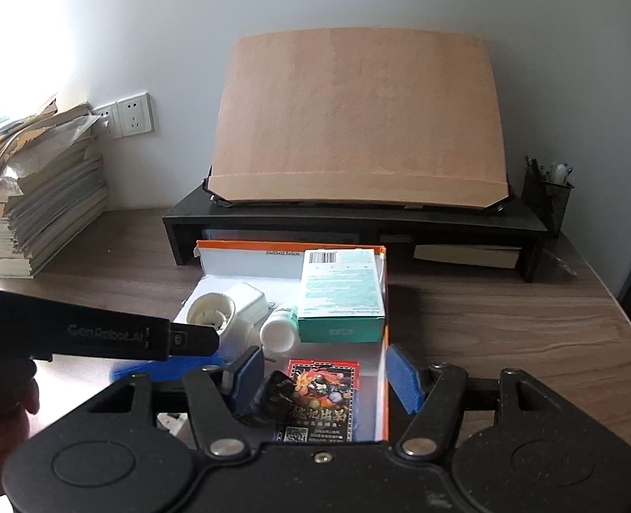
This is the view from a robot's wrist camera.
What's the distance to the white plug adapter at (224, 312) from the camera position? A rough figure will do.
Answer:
28 cm.
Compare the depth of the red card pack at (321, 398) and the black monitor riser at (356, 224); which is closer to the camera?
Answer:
The red card pack.
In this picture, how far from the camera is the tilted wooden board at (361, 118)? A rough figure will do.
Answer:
39 cm.
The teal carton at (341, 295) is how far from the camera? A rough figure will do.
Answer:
28 cm.
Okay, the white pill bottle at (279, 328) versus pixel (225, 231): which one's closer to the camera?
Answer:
The white pill bottle at (279, 328).
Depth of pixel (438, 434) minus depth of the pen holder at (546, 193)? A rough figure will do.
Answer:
-37 cm.
